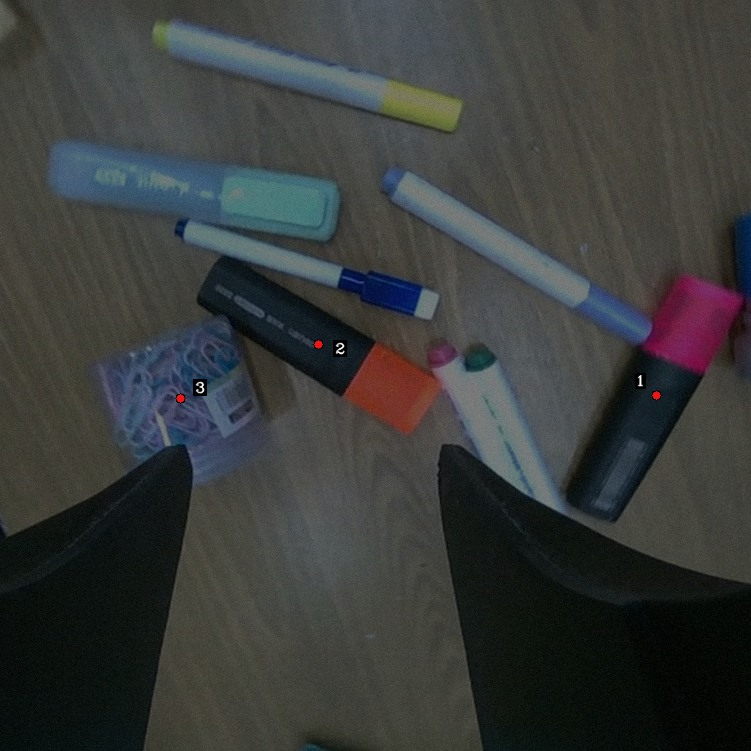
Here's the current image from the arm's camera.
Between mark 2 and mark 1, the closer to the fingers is mark 2.
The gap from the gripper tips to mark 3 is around 95 millimeters.
